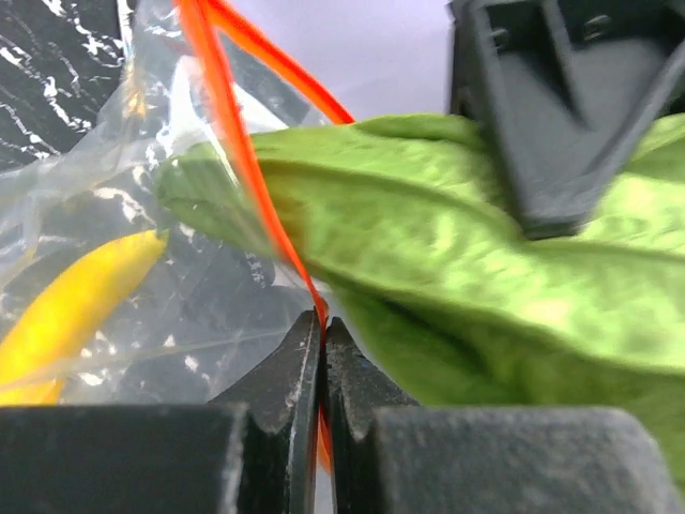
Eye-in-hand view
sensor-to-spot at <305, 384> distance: 88 millimetres.
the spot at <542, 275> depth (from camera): 109 millimetres.
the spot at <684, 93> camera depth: 172 millimetres.
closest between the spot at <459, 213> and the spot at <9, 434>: The spot at <9, 434>.
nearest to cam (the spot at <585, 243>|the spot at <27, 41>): The spot at <585, 243>.
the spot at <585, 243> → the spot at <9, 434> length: 111 millimetres.
